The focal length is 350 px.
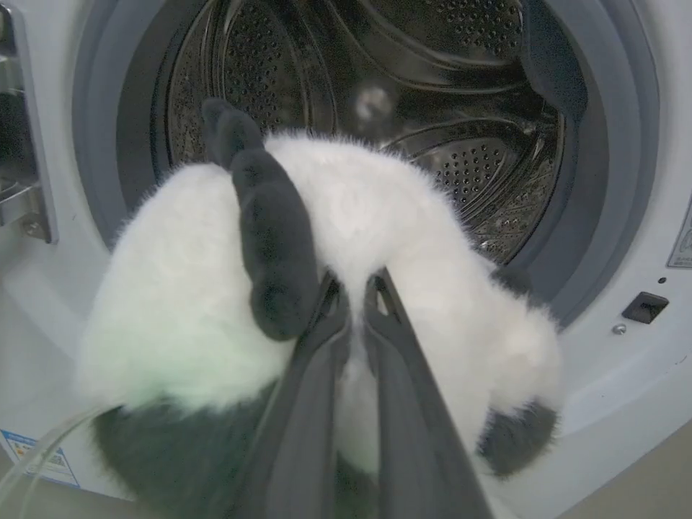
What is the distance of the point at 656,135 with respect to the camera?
0.539 ft

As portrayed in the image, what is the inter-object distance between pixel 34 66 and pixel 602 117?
29.5 cm

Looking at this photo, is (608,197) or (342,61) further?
(342,61)

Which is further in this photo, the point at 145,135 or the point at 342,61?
the point at 342,61

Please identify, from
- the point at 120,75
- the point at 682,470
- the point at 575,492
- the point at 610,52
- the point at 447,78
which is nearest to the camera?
the point at 610,52

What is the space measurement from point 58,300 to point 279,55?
424mm

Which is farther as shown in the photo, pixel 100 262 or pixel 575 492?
pixel 575 492

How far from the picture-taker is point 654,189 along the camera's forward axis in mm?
181

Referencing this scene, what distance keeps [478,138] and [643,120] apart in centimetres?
40.8

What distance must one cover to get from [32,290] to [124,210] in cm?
10.9

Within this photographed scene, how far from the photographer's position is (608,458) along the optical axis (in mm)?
285

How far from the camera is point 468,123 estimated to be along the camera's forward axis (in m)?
0.532

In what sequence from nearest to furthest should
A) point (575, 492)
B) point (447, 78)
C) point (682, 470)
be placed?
point (575, 492)
point (447, 78)
point (682, 470)

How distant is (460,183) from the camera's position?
58.5 centimetres

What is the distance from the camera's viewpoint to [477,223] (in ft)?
1.894

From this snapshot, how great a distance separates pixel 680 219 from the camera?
0.187m

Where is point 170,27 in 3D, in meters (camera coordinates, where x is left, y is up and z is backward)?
(0.092, 0.121, -0.181)

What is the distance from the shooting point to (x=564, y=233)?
22.6cm

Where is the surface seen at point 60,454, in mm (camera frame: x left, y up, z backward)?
(306, -209, -380)

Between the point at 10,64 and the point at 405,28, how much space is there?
0.450 meters

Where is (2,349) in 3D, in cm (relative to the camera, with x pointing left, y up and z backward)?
(27.8, -7.3, -28.7)

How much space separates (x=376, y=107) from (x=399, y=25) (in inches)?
4.44

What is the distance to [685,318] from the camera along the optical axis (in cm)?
21.6
